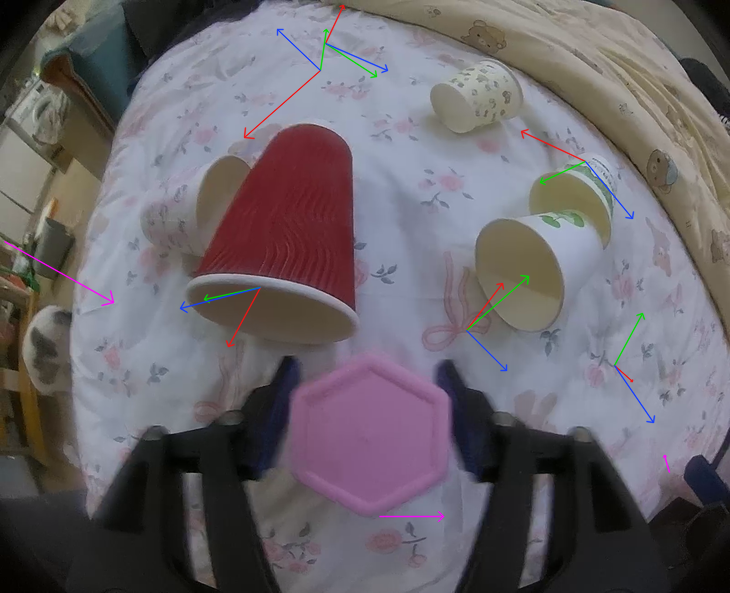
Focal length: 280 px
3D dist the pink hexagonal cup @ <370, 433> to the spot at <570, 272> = 12.5 centimeters
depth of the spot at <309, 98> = 23.6 centimeters
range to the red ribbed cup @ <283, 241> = 10.6 centimeters
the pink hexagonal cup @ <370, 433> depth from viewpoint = 7.4 centimeters
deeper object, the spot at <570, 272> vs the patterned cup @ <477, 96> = the patterned cup @ <477, 96>
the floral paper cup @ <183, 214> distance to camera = 13.2 centimeters
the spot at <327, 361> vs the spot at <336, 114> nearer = the spot at <327, 361>
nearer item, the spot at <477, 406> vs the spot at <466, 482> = the spot at <477, 406>
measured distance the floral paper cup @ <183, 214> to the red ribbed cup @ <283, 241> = 8.1 centimeters
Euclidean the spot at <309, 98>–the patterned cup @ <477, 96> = 16.6 centimeters
